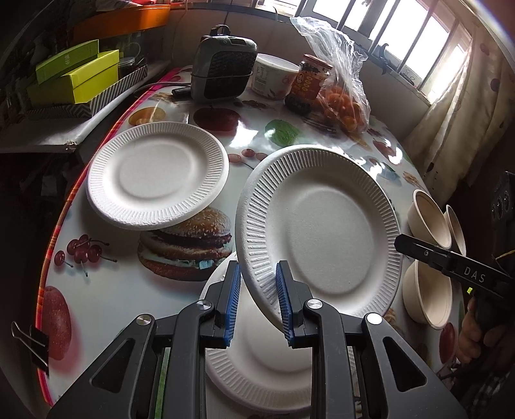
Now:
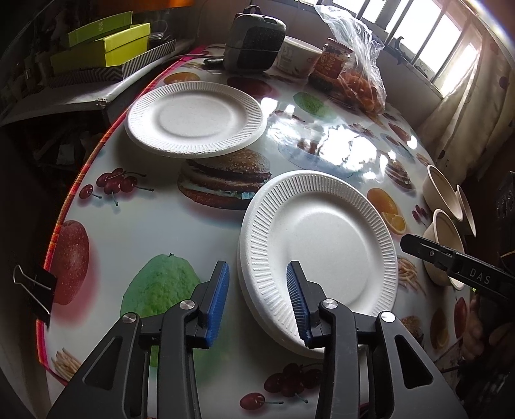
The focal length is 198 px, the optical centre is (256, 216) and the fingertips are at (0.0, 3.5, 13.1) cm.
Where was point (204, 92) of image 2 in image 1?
[166, 135]
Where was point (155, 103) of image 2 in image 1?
[116, 155]
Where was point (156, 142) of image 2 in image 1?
[114, 209]
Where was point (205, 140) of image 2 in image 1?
[163, 202]
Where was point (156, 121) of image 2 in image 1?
[115, 180]
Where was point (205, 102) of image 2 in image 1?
[166, 149]
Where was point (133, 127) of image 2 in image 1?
[93, 190]
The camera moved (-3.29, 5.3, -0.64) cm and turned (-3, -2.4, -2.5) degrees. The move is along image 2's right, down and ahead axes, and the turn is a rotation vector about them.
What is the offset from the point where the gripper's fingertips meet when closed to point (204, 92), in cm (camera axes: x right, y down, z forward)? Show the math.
Match in image 1: (166, 135)
Lens distortion: too large to triangulate
Depth by eye: about 24.4 cm
Right of the camera: about -7.6 cm
Down from the camera: about -18.3 cm
Offset = (right, down, depth) - fingertips = (-7.6, -18.3, 24.4) - (0.0, 3.5, 13.1) = (-7.6, -21.8, 11.3) cm
Between the fingers? no
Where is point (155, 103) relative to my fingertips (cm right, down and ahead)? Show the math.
Match in image 1: (116, 155)
Lens distortion: too large to triangulate
Depth by eye: about 20.7 cm
Right of the camera: about -13.3 cm
Down from the camera: about -14.9 cm
Offset = (right, down, depth) - fingertips = (-13.3, -14.9, 20.7) - (0.0, 3.5, 13.1) = (-13.3, -18.4, 7.6) cm
Between the fingers? no
